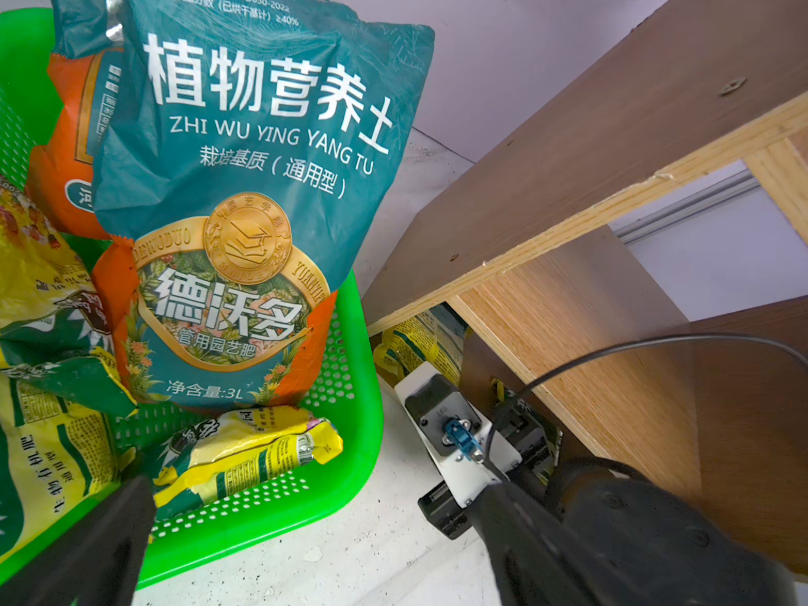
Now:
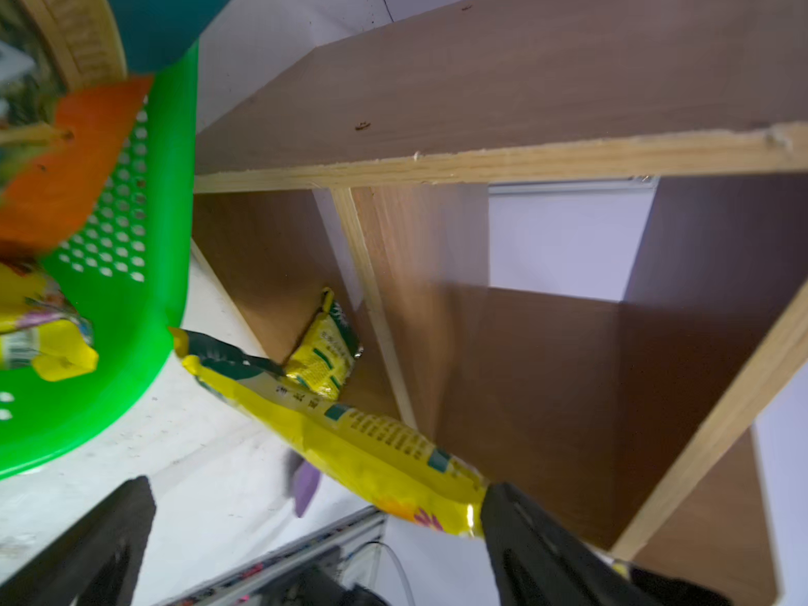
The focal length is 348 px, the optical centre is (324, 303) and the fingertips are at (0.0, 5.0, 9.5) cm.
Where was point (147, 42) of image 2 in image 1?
[335, 279]
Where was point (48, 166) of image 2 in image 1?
[305, 346]
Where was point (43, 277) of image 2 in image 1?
[305, 410]
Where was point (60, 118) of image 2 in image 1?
[309, 323]
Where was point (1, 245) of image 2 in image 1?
[288, 394]
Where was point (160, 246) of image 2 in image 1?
[358, 372]
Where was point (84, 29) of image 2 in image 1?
[315, 285]
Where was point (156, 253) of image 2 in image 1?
[357, 376]
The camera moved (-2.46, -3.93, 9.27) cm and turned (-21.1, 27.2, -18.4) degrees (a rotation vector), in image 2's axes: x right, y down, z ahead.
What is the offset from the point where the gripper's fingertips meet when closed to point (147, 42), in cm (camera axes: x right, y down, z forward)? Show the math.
In image 1: (335, 279)
Lens distortion: small, but non-square pixels can throw off triangulation
Depth ≈ 10.9 cm
Right of the camera ≈ -5.6 cm
Down from the camera ≈ -7.7 cm
Offset = (right, down, depth) − fingertips = (-5.6, -7.7, 10.9) − (0.0, 5.0, 9.5) = (-5.6, -12.7, 1.4) cm
Is that point where the fingertips would close? no
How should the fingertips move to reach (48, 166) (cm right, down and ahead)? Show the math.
In image 1: (305, 346)
Lens distortion: small
With the camera's turn undone = (305, 346) rotated by (21.1, -27.2, 18.4) degrees = (125, 171)
Disparity in x = 125 − 48 = 77 px
Pixels from centre = 125 − 324 = -199 px
Depth = (focal length × move right − pixels from centre × move ahead) / disparity = (348 × (-2.46) − (-199) × 9.27) / 77 = (-856.08 − (-1844.73)) / 77 = 988.65 / 77 = 12.8 cm
Right of the camera ≈ -10.2 cm
Down from the camera ≈ -4.7 cm
Offset = (right, down, depth) − fingertips = (-10.2, -4.7, 12.8) − (0.0, 5.0, 9.5) = (-10.2, -9.7, 3.3) cm
Is that point where the fingertips would close? no
